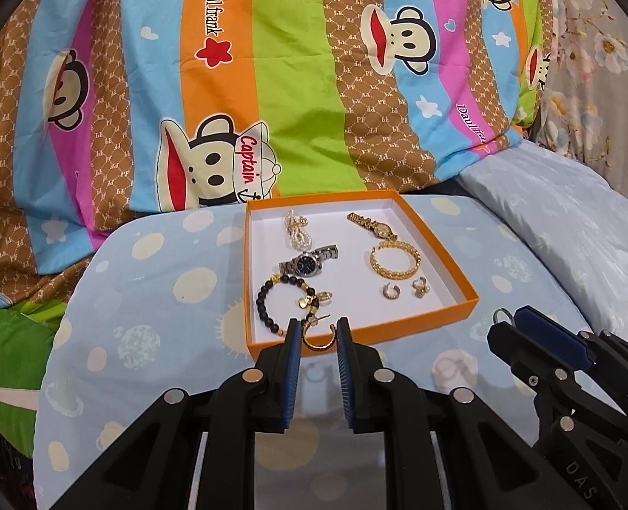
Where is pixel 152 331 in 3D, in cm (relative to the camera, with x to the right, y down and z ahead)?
(-15.6, 7.4, 21.1)

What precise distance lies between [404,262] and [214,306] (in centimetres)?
20.9

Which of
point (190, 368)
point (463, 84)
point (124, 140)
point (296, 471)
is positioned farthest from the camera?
point (463, 84)

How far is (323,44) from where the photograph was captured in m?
0.38

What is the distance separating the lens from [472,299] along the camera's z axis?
0.20 meters

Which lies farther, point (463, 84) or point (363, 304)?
point (463, 84)

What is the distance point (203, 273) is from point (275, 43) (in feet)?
1.38

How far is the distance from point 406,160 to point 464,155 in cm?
14.7

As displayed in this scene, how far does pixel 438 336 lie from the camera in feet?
0.69

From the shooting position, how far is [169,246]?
0.993 feet

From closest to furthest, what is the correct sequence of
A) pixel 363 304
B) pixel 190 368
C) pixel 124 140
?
pixel 190 368
pixel 363 304
pixel 124 140

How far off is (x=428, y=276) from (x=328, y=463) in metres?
0.21

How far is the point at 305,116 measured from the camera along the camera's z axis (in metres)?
0.40

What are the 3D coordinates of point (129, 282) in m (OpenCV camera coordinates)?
(-0.220, 0.032, 0.256)

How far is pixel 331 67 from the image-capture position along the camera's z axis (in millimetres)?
390

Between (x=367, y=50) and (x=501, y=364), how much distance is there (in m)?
0.56

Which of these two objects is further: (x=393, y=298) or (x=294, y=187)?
(x=294, y=187)

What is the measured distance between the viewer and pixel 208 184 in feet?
1.24

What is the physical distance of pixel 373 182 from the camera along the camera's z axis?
0.44 meters

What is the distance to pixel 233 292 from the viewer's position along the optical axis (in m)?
0.25

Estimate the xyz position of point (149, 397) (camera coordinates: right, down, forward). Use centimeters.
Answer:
(-13.8, 11.8, 16.3)

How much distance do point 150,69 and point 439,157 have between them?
1.721ft

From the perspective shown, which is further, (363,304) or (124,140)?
(124,140)
